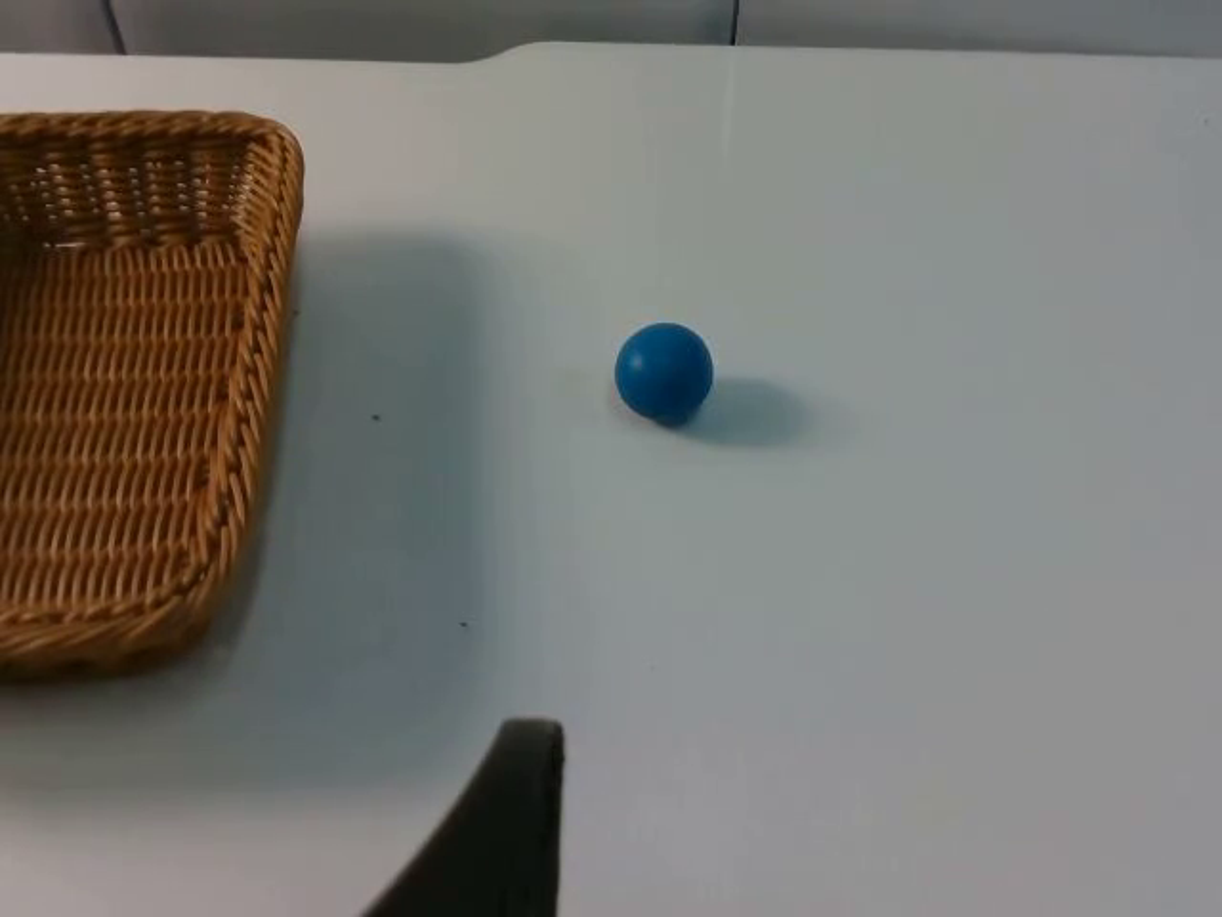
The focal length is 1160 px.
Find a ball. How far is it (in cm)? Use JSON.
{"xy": [663, 371], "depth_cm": 50.1}
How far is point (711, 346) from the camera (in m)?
0.565
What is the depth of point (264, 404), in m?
0.475
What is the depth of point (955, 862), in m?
0.399
